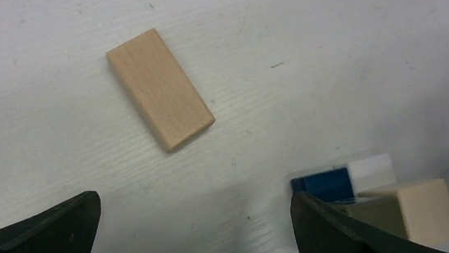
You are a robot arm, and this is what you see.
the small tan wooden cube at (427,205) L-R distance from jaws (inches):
right 4.6
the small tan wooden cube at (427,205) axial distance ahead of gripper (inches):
0.3
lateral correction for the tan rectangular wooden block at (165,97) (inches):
left 0.5
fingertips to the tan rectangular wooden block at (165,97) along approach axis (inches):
2.1
